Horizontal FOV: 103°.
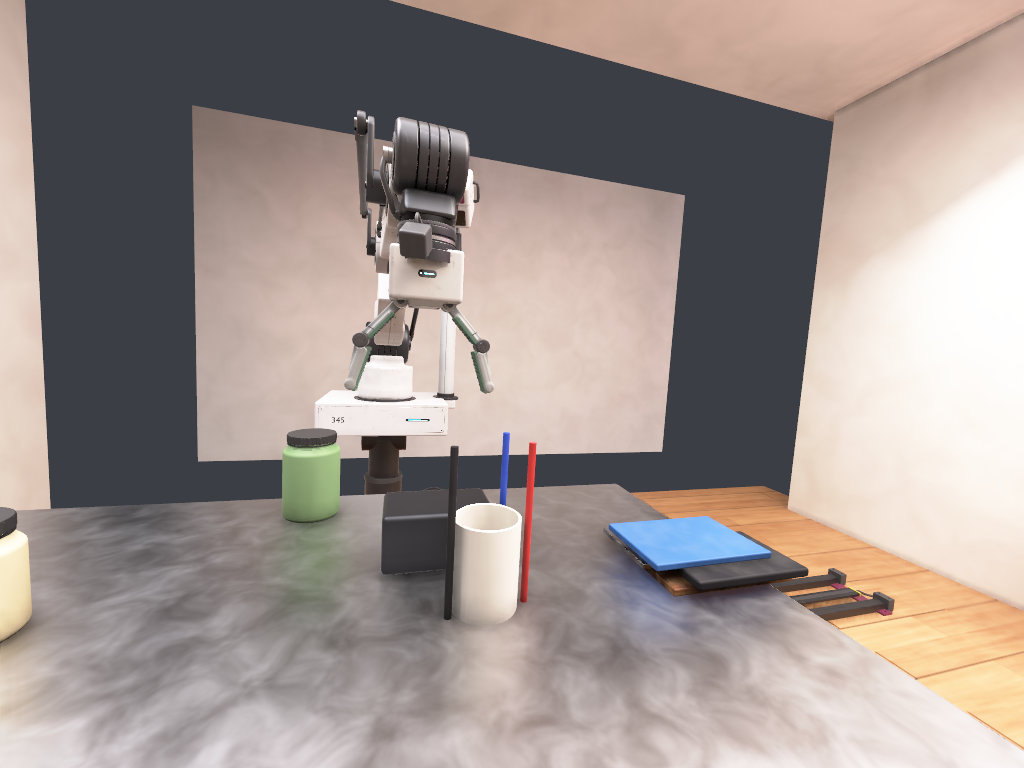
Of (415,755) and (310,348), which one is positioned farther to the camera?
(310,348)

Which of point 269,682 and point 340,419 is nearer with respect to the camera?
point 269,682

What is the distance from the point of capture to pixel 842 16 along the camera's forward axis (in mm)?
2151

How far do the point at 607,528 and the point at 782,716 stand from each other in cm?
36.8

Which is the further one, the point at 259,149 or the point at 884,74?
the point at 259,149

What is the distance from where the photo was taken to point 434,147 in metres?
0.405

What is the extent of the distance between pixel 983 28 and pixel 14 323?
4962 mm

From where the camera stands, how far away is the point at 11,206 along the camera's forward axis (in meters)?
1.710

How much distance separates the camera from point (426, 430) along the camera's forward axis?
1.247m

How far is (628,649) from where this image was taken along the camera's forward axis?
0.474 metres

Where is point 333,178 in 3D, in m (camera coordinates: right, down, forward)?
(-1.615, -1.859, 3.673)

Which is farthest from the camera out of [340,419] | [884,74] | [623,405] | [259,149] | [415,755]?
[623,405]

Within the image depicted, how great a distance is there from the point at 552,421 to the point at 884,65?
3.604 m

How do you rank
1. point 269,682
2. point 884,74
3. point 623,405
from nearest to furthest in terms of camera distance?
point 269,682 → point 884,74 → point 623,405

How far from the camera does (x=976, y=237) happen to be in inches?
87.19

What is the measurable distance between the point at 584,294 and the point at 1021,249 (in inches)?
118.03

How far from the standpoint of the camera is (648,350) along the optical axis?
15.524 ft

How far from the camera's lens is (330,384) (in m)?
3.843

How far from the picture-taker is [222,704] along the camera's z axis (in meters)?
0.376

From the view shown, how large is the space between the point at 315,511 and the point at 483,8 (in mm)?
2735

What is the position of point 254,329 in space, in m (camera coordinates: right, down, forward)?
(-2.300, -0.487, 3.626)

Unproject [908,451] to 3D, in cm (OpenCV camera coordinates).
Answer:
(242.3, 41.3, 248.1)

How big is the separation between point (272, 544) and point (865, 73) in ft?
12.876
